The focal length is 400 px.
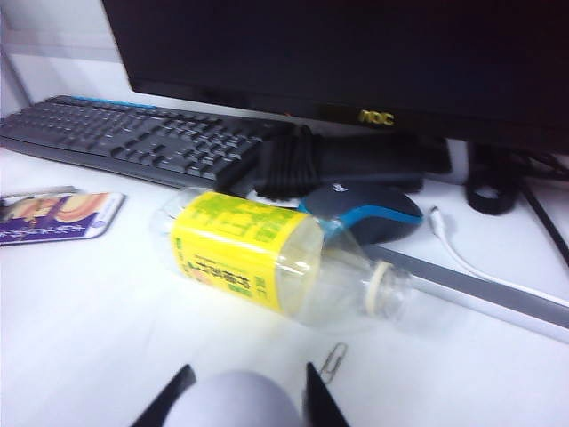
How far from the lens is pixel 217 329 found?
264 millimetres

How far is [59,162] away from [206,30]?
0.948ft

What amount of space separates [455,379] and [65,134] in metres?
0.490

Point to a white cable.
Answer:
(452,253)

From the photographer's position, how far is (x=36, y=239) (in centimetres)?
36.2

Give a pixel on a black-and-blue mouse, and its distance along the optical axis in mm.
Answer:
[365, 212], 282 mm

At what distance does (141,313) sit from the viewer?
0.927ft

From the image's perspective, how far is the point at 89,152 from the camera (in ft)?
1.460

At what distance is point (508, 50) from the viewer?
0.213 m

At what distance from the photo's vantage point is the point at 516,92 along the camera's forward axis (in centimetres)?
22.2

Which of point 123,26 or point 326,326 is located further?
point 123,26

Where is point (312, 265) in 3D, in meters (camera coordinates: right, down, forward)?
(0.013, 0.031, 0.232)

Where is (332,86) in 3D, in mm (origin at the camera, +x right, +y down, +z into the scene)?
(30, -88, 283)

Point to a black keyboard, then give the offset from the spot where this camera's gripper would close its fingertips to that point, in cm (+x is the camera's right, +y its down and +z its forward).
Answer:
(132, 139), offset (-16.7, -11.9, 36.0)

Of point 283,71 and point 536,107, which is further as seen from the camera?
point 283,71

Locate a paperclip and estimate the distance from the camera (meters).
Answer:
(332, 359), 0.236 meters

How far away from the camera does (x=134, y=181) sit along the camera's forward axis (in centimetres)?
43.6

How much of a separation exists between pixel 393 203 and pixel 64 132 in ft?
1.384

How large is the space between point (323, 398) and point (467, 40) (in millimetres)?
210

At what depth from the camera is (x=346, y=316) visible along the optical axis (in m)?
0.255

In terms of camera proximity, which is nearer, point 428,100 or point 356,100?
point 428,100
